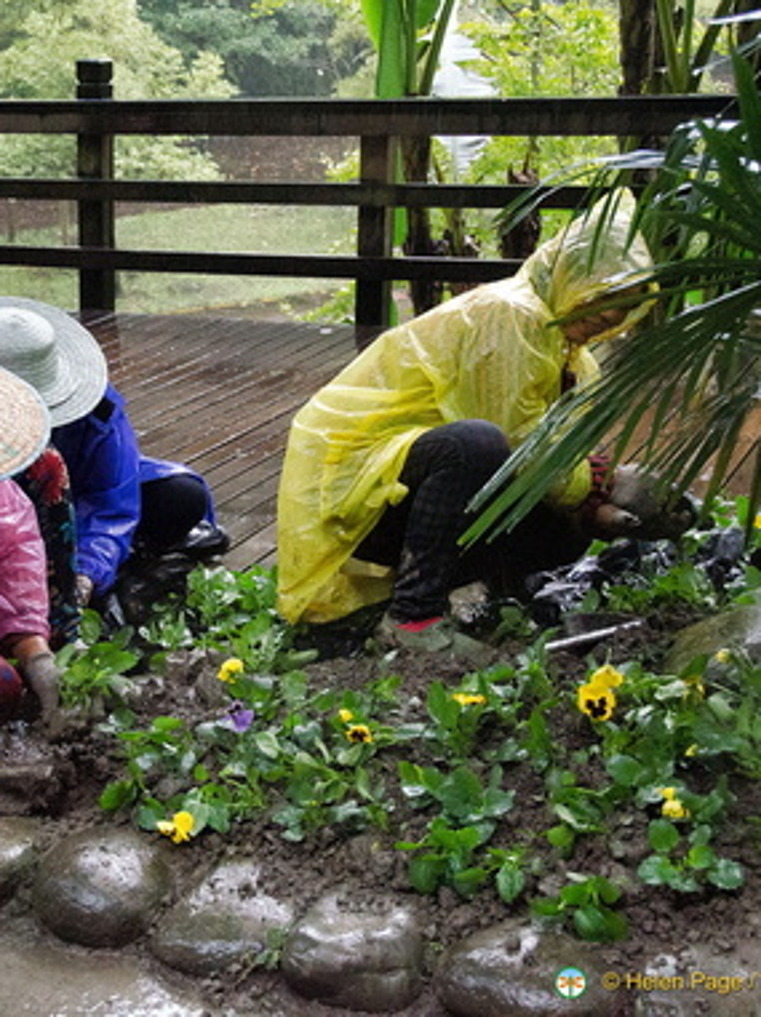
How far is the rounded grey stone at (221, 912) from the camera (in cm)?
241.0
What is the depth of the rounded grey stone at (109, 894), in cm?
251.6
